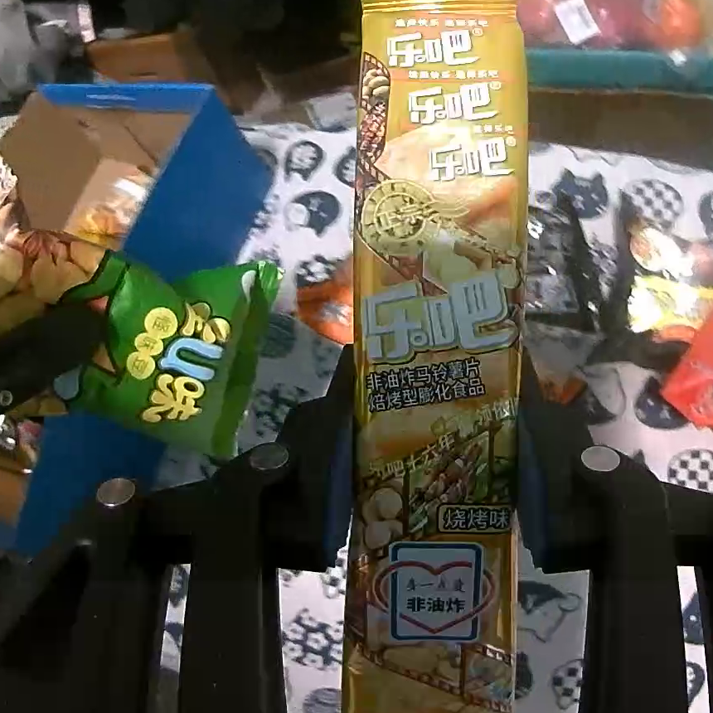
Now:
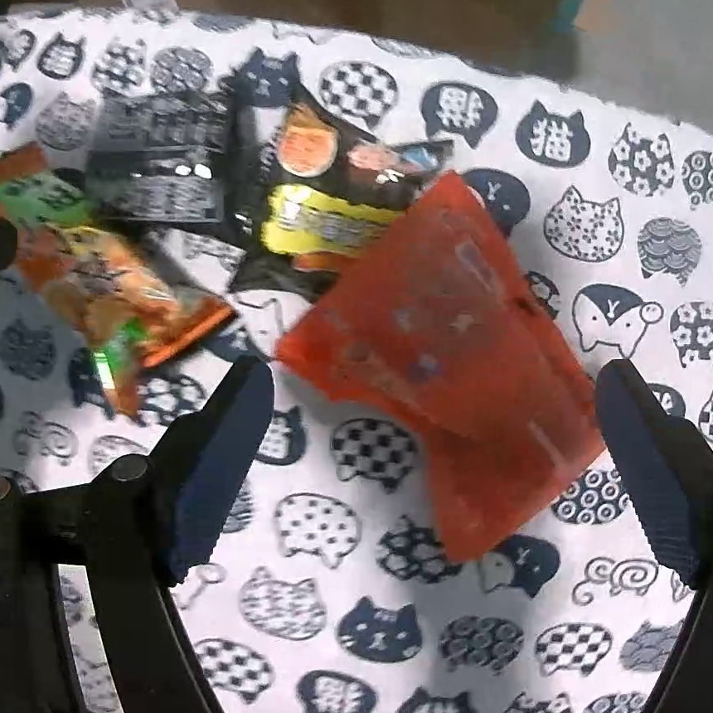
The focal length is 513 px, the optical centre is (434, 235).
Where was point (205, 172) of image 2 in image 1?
[559, 272]
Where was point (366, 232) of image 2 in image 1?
[702, 306]
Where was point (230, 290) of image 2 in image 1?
[580, 366]
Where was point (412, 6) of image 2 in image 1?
[619, 122]
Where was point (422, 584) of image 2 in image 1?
out of view
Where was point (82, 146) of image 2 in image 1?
hidden
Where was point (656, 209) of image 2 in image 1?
out of view
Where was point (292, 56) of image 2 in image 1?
[597, 176]
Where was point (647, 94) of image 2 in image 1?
out of view
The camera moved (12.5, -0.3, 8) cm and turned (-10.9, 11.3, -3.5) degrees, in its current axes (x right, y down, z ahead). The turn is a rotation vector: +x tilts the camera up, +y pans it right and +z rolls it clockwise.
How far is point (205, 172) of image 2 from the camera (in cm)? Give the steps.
Same point in image 1: (559, 272)
Lens distortion: too large to triangulate
Depth ≈ 22.4 cm
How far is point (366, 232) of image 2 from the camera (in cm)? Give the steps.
Same point in image 1: (702, 306)
Lens distortion: too large to triangulate
Depth ≈ 21.0 cm
